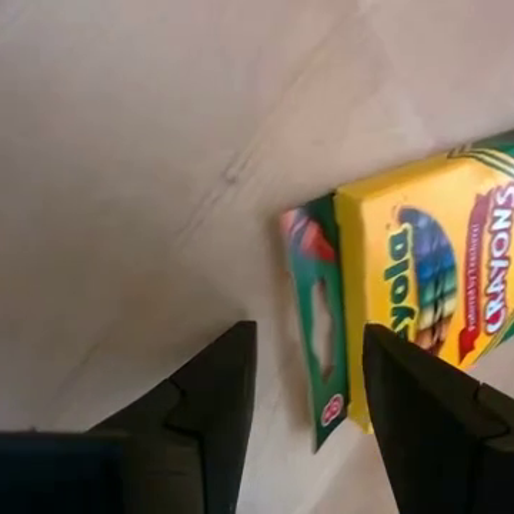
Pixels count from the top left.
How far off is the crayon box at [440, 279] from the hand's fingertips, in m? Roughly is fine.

0.04 meters.

